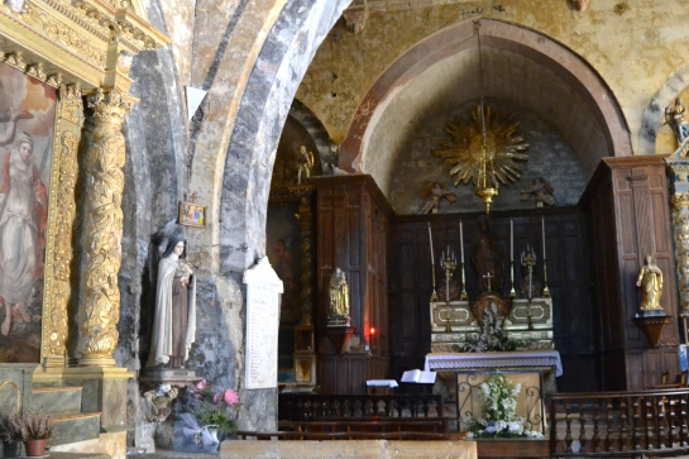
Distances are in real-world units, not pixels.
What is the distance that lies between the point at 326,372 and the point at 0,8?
359 inches

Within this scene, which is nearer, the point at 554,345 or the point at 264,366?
the point at 264,366

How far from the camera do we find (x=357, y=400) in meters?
10.6

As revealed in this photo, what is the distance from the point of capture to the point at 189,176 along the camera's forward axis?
774 centimetres

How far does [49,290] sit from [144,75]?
2851 mm

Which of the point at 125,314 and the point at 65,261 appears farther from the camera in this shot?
the point at 125,314

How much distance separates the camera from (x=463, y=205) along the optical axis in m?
16.6

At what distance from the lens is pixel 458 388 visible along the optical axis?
960cm

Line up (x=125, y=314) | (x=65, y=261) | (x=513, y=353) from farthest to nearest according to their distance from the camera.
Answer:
(x=513, y=353)
(x=125, y=314)
(x=65, y=261)

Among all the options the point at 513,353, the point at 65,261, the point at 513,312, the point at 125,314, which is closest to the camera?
the point at 65,261

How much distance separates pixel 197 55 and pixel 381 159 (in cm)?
753

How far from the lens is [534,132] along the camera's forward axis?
1666 centimetres

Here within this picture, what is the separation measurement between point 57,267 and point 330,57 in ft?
31.4

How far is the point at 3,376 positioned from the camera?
4261 millimetres

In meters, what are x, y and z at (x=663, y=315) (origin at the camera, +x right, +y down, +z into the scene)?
(5.14, 1.39, 12.00)

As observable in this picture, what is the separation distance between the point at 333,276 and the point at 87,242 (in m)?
7.51

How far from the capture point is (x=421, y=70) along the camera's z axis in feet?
46.6

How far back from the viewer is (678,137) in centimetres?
1301

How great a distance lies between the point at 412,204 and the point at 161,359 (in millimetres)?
10705

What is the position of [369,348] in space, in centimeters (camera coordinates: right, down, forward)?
(45, 212, 1321)

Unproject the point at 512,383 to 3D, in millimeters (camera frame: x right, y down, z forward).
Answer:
(2156, 1978, 9496)

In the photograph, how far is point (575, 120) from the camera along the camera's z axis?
48.6 ft

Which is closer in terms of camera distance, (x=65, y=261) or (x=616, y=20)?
(x=65, y=261)
